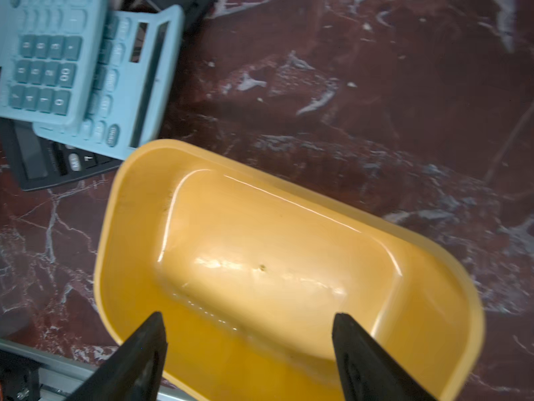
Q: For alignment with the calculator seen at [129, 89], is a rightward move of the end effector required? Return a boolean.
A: false
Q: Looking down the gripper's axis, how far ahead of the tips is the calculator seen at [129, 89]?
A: 15.2 cm
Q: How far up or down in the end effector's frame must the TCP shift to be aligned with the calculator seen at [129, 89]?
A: up by 7.8 cm
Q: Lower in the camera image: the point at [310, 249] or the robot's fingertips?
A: the robot's fingertips
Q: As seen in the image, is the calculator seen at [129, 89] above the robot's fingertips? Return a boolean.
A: true
